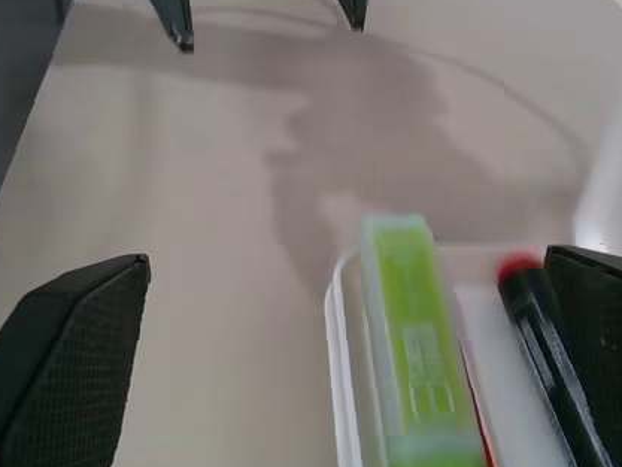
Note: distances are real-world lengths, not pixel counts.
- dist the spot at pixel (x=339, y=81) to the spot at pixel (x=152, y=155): 112 mm
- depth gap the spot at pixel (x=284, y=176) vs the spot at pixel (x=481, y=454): 104 mm
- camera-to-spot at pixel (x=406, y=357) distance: 168 mm
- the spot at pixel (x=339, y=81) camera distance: 315 mm
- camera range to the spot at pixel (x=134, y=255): 97 mm
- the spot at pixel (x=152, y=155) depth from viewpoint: 263 mm
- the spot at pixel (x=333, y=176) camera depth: 260 mm
